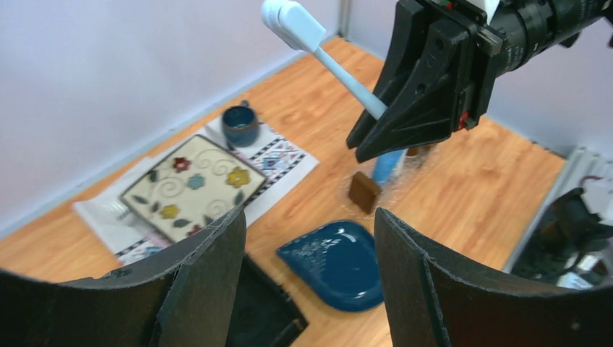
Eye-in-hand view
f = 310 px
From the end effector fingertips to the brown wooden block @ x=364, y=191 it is 44 cm.
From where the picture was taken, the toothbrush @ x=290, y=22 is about 15 cm away.
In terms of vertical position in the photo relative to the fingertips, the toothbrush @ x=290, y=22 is further up.
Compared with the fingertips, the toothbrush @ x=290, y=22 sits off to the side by 1 cm to the left.
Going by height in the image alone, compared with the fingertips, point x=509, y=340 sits lower.
